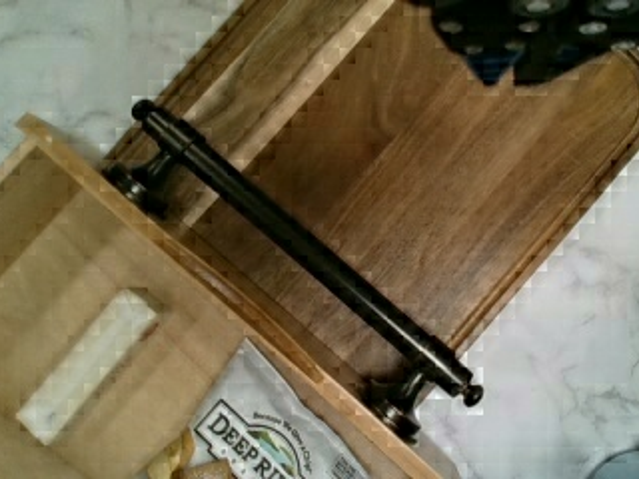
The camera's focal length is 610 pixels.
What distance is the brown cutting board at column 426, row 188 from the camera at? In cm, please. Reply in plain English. The distance from the camera to the brown cutting board at column 426, row 188 is 47.7 cm.
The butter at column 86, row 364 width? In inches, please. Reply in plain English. The butter at column 86, row 364 is roughly 1.1 in across.
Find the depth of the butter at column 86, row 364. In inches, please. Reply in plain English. The distance between the lens and the butter at column 86, row 364 is 16.9 in.
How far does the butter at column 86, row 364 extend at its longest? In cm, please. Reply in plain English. In the real world, the longest dimension of the butter at column 86, row 364 is about 11.8 cm.
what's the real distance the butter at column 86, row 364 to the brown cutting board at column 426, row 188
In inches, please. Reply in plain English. The brown cutting board at column 426, row 188 lies at a distance from the butter at column 86, row 364 of about 10.8 in.
